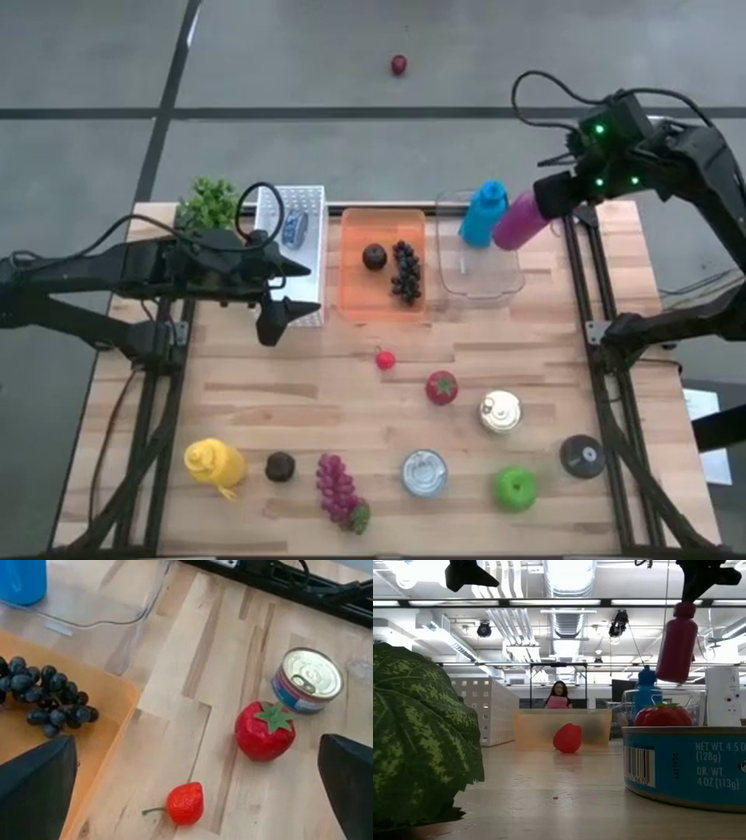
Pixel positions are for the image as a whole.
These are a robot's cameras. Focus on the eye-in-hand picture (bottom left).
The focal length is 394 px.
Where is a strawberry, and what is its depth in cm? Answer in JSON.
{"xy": [185, 803], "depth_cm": 37.7}
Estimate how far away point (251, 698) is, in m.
0.520
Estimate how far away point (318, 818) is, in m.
0.429
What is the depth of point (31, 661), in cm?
44.5
